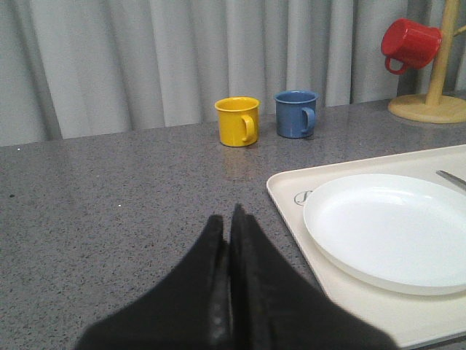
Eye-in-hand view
How far is the wooden mug stand at (x=434, y=107) from where the picture was taken?
About 27.5 inches from the camera.
Tell me which of the round white plate at (x=392, y=230) and the tray at (x=416, y=321) is more distant from the lens.
It's the round white plate.
What's the z-distance of the red mug at (x=410, y=43) from the camera?
Somewhere near 24.2 inches.
For a two-finger grasp, how wide is the red mug at (x=410, y=43)?
roughly 3.6 inches
